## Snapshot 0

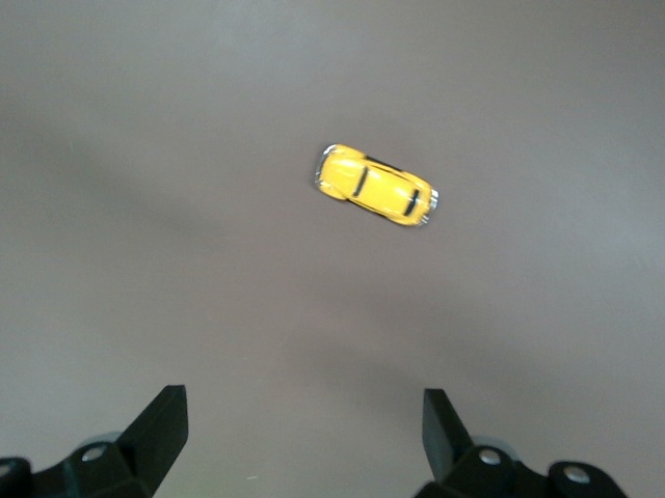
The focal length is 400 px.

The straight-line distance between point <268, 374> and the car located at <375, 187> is 23 centimeters.
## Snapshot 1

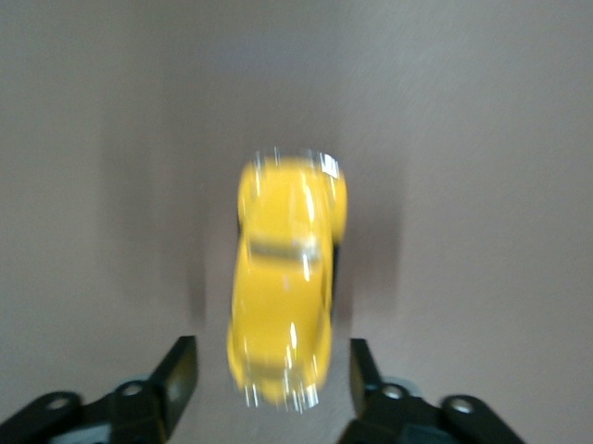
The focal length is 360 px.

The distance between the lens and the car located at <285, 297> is 12 centimeters.
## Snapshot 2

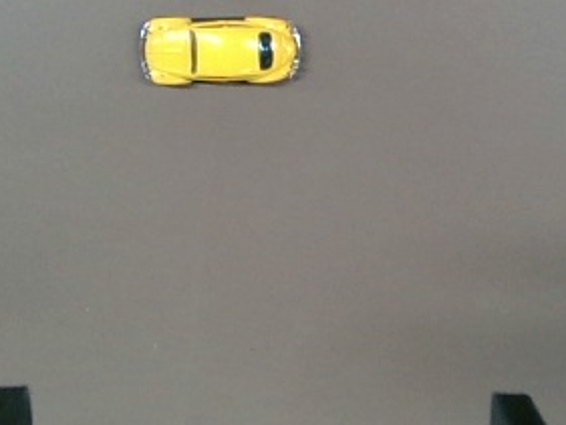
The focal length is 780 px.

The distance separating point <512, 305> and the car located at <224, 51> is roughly 28 centimeters.
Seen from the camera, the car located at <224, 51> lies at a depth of 52 centimeters.
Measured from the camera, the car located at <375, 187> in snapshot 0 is 35 centimeters away.
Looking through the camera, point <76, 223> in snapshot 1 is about 17 centimeters away.
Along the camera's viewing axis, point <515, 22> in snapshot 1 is 16 centimeters out.
